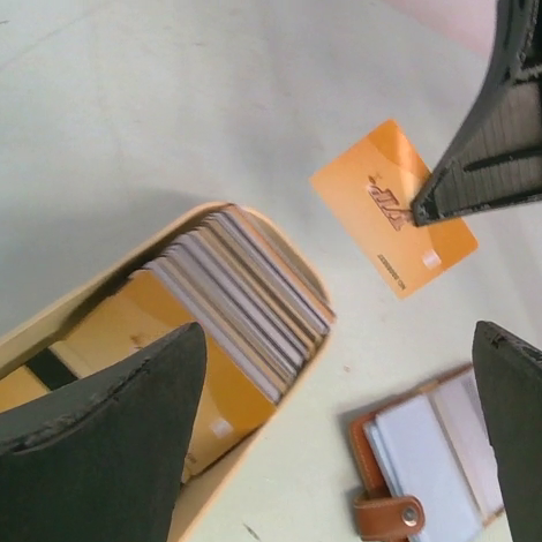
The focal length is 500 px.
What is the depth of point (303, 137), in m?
0.405
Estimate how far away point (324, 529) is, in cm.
27.0
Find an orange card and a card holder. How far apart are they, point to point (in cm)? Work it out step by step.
Orange card: at (367, 186), depth ≈ 25.9 cm
Card holder: at (390, 516), depth ≈ 27.6 cm
Difference in the image plane ≈ 18.2 cm
Depth difference = 27.6 − 25.9 = 1.7 cm
Total distance = √(difference in the image plane² + depth difference²) = √(18.2² + 1.7²) = 18.3 cm
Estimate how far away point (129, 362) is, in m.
0.109
